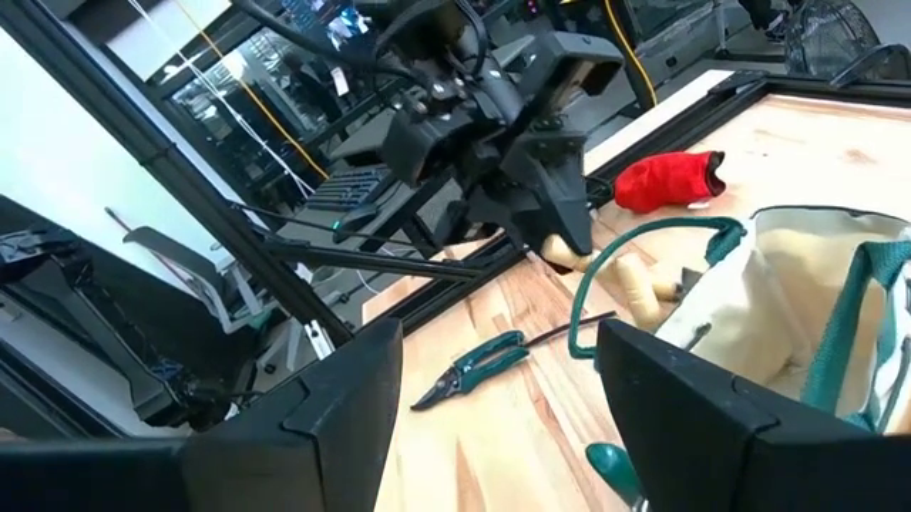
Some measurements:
The red fabric near <672, 178> has a width of 6.2 centimetres.
From one end to the other, the red fabric near <672, 178> is roughly 11.9 centimetres.
The red fabric near <672, 178> has a depth from the camera of 55.7 centimetres.
